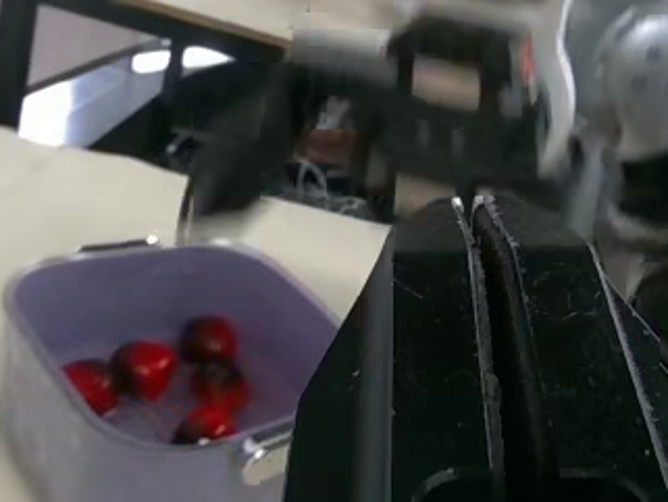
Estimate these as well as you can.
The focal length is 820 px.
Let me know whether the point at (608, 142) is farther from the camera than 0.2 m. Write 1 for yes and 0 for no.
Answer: 1
